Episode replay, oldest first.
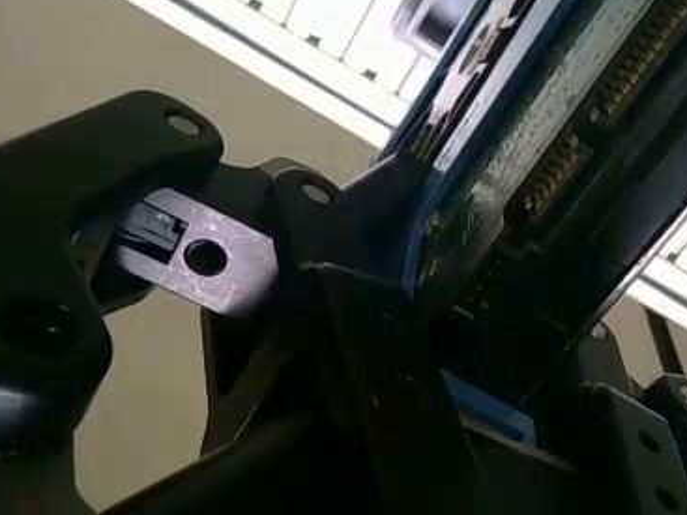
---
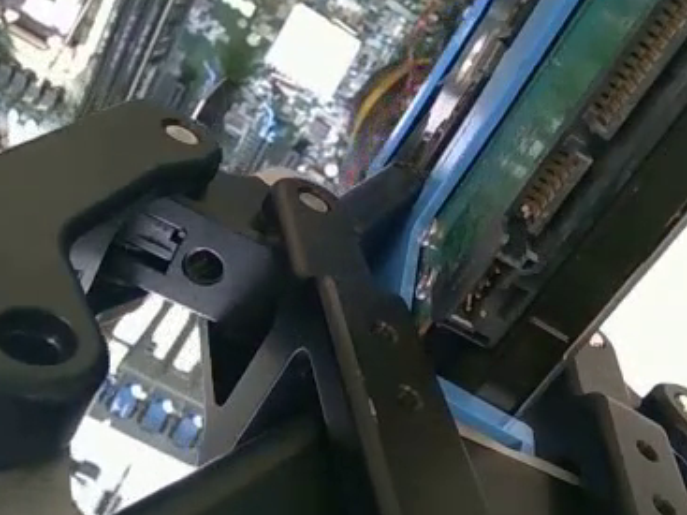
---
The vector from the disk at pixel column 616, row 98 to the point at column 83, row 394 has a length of 3.0 inches.
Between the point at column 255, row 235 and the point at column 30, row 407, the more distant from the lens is the point at column 255, row 235.
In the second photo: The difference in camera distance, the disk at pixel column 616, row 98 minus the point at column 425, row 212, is -1.3 inches.
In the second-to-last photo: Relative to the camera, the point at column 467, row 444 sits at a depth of 3.2 inches.
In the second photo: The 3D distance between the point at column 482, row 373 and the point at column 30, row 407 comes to 2.8 inches.
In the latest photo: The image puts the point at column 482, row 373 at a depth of 4.6 inches.
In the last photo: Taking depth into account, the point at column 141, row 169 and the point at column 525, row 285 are 2.2 inches apart.
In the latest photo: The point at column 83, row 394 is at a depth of 2.7 inches.
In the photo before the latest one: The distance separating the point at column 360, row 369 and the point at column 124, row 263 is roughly 1.6 inches.
